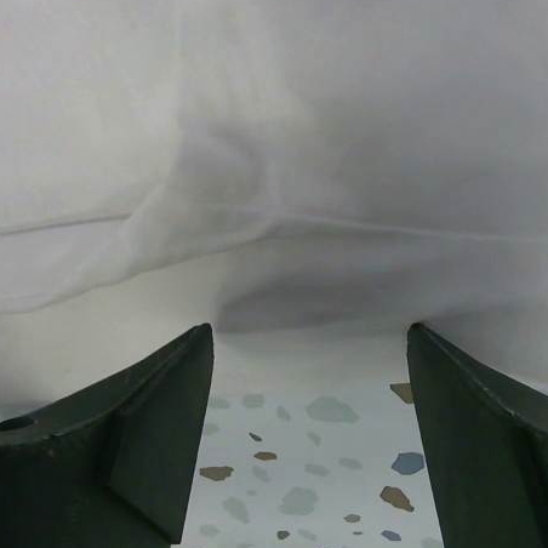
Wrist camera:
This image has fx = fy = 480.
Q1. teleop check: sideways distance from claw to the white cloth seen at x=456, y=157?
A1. Relative to the jaws, the side-to-side position of the white cloth seen at x=456, y=157 is 37 millimetres right.

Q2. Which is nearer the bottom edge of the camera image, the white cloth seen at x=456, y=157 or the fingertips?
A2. The fingertips are closer to the bottom edge than the white cloth seen at x=456, y=157.

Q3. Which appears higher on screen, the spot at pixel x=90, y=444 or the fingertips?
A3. In the 2D image, the fingertips appear higher than the spot at pixel x=90, y=444.

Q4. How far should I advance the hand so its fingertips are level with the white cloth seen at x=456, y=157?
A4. Along where the gripper points, the separation between its tips and the white cloth seen at x=456, y=157 is 17 millimetres.

